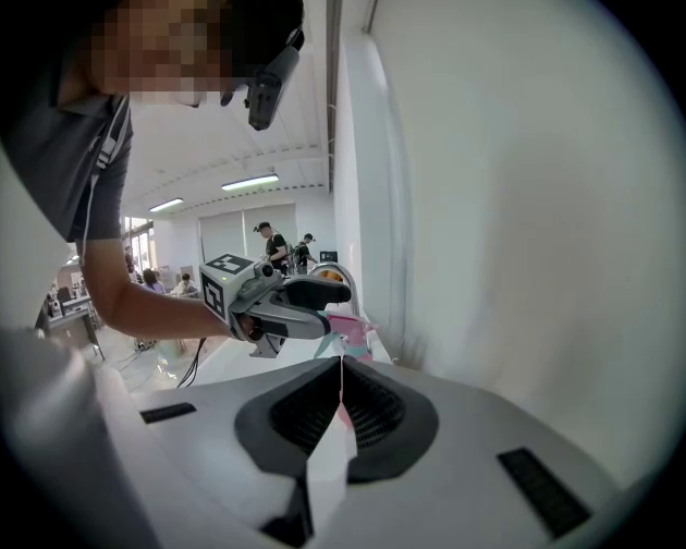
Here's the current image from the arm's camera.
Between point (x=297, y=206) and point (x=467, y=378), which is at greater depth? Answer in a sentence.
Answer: My answer is point (x=297, y=206).
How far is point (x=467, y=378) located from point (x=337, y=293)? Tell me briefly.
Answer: 39.9 cm
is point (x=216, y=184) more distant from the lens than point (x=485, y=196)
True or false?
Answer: true
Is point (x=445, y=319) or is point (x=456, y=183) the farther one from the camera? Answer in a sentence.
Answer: That's point (x=445, y=319).
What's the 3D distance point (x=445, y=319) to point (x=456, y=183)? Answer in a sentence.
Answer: I get 35.3 cm.
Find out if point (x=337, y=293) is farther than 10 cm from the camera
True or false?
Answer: true
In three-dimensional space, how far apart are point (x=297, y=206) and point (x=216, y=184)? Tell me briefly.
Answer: About 187.4 cm apart.
